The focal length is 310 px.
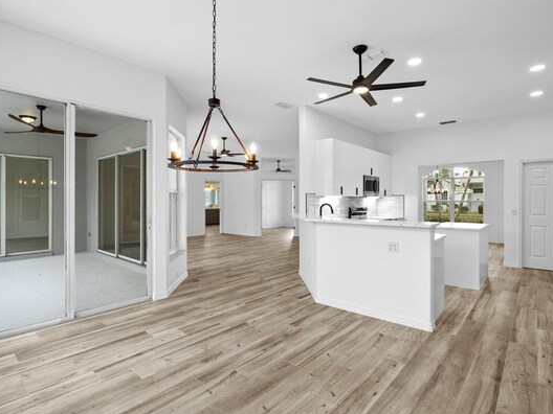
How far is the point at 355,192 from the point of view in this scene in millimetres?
6101

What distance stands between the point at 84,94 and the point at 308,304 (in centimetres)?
355

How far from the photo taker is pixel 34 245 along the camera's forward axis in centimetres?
331

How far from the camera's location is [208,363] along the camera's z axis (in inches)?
96.1

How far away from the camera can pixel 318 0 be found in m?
2.59

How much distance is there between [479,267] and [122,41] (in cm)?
542

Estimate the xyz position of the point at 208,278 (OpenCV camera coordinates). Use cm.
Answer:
(-111, 119, 504)

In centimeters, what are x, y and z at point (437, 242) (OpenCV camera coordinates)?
(180, 39, 339)

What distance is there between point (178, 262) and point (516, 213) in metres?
6.29

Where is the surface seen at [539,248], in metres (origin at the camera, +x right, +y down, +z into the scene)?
(4.97, 0.78, 5.71)

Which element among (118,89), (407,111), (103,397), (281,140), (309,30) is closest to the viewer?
(103,397)

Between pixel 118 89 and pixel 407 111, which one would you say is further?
pixel 407 111

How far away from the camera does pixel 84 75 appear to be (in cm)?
340

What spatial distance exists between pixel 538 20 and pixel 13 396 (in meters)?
5.25

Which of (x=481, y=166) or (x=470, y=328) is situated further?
(x=481, y=166)

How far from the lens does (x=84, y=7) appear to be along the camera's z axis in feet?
8.86

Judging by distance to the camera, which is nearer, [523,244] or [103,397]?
[103,397]

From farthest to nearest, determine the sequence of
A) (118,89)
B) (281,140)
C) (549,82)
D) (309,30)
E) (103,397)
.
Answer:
1. (281,140)
2. (549,82)
3. (118,89)
4. (309,30)
5. (103,397)

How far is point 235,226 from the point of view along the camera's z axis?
11.1 metres

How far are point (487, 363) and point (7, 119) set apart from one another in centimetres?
494

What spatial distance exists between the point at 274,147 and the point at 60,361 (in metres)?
8.11

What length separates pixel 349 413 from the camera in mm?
1865

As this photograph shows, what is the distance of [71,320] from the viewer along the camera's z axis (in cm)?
330
